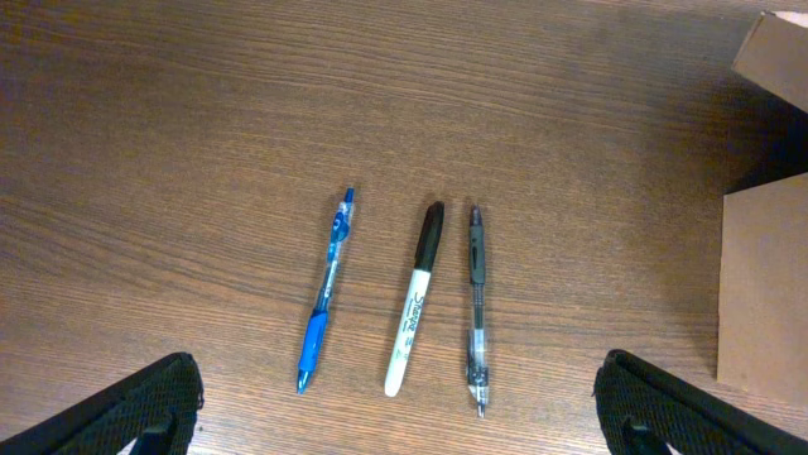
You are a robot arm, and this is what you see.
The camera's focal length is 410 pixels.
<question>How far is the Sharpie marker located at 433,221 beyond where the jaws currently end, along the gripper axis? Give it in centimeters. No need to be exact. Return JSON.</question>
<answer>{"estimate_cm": 19}</answer>
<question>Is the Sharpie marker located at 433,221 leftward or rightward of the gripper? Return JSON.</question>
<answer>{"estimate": "right"}</answer>
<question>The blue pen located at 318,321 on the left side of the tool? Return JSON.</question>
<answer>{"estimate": true}</answer>
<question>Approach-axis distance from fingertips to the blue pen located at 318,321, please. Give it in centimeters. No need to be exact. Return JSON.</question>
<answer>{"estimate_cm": 15}</answer>
